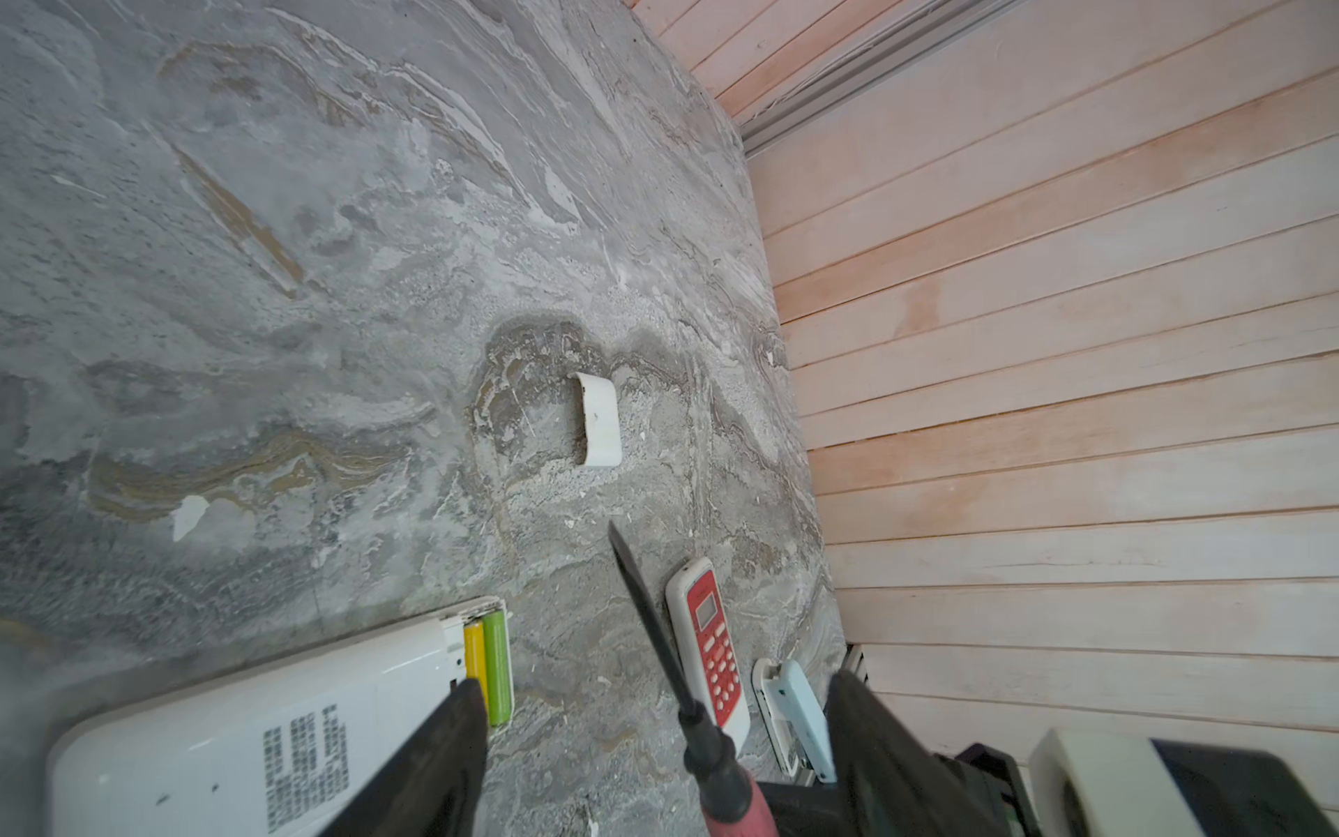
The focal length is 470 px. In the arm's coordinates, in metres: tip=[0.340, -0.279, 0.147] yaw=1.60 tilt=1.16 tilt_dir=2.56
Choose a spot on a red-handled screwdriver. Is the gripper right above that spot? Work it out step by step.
Red-handled screwdriver: pixel (718, 789)
Where the gripper would land: (370, 679)
Gap right in the picture ≈ 0.064 m
Gap up in the picture ≈ -0.029 m
Picture right, in the arm's axes = (cos(yaw), sin(yaw)) = (cos(1.60), sin(1.60)) = (-0.029, 1.000)
Picture up, in the arm's axes = (-sin(yaw), cos(yaw)) = (-1.000, -0.029)
Move = gap right · picture right + gap up · picture up = 0.064 · (-0.029, 1.000) + (-0.029) · (-1.000, -0.029) = (0.027, 0.065) m
New position = tip + move = (0.340, -0.279) + (0.027, 0.065) = (0.367, -0.214) m
Distance to move = √(0.027² + 0.065²) = 0.070 m
Lined up (within 0.02 m)? 0.070 ≥ 0.02, so no
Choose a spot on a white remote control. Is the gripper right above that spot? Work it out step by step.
White remote control: pixel (690, 591)
Where the gripper would land: (370, 679)
Gap right in the picture ≈ 0.203 m
Gap up in the picture ≈ 0.039 m
Picture right, in the arm's axes = (cos(yaw), sin(yaw)) = (cos(1.60), sin(1.60)) = (-0.029, 1.000)
Picture up, in the arm's axes = (-sin(yaw), cos(yaw)) = (-1.000, -0.029)
Move = gap right · picture right + gap up · picture up = 0.203 · (-0.029, 1.000) + 0.039 · (-1.000, -0.029) = (-0.045, 0.202) m
New position = tip + move = (0.340, -0.279) + (-0.045, 0.202) = (0.295, -0.077) m
Distance to move = √((-0.045)² + 0.202²) = 0.207 m
Lined up (within 0.02 m)? 0.207 ≥ 0.02, so no
